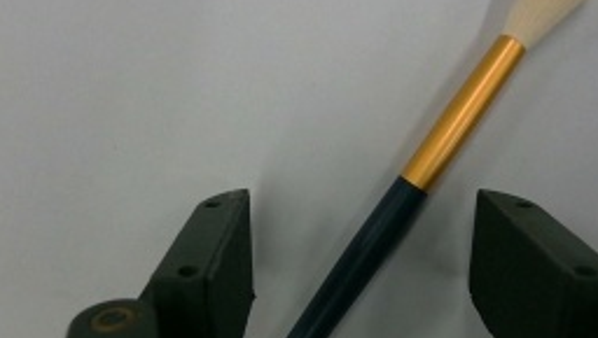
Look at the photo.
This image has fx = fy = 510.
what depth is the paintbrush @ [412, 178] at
Seen from the camera, the paintbrush @ [412, 178] lies at a depth of 0.111 m.

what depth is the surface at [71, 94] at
Seen from the camera, the surface at [71, 94] lies at a depth of 0.121 m.

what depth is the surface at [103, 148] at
Seen from the camera, the surface at [103, 148] lies at a depth of 0.121 m.

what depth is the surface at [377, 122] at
Seen from the camera, the surface at [377, 122] lies at a depth of 0.114 m.

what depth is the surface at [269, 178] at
Seen from the camera, the surface at [269, 178] lies at a depth of 0.118 m.

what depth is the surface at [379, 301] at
Seen from the camera, the surface at [379, 301] lies at a depth of 0.117 m.

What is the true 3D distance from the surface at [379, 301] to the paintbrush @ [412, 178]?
Between the surface at [379, 301] and the paintbrush @ [412, 178], the distance is 0.030 m.

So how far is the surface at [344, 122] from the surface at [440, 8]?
From the surface at [344, 122] to the surface at [440, 8] it is 0.032 m.

